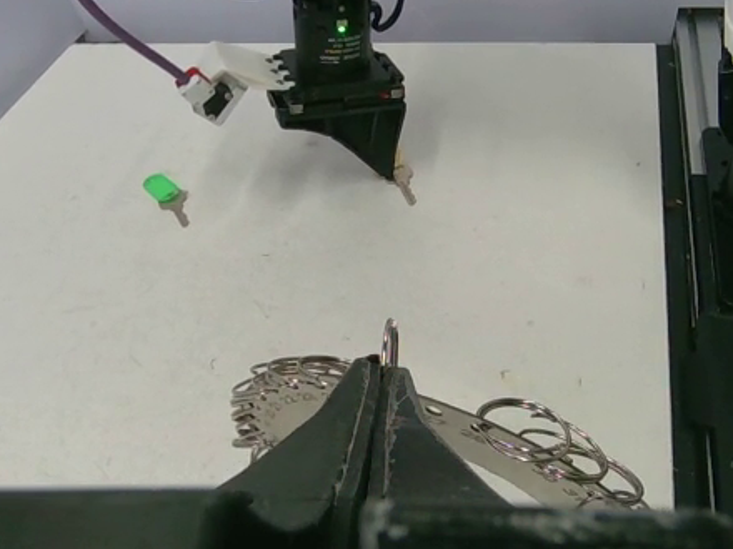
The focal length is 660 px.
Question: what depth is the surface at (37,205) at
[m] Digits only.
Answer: 0.646

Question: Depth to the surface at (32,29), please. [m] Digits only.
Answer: 0.816

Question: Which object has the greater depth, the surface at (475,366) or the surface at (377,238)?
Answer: surface at (377,238)

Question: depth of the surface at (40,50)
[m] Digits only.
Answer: 0.832

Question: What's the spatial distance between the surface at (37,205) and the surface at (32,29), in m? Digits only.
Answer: 0.297

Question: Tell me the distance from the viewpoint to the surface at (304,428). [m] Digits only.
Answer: 0.102

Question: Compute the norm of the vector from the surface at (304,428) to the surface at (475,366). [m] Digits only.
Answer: 0.354

